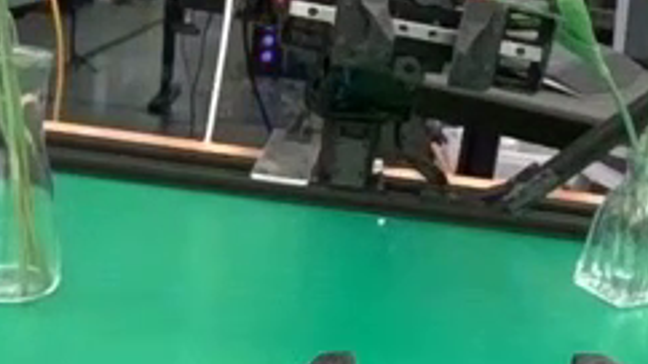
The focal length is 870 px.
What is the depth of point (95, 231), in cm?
65.4
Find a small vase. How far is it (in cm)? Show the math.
Location: (6, 247)
Endpoints: (8, 54), (8, 301)
Size in the image = 301 − 54 = 247 px
True size ≈ 14.8 cm
Distance from the camera = focal length × true size / size in the image = 870 × 14.8 / 247 = 52.1 cm
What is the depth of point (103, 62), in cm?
349.6
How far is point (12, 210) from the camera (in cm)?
51.6
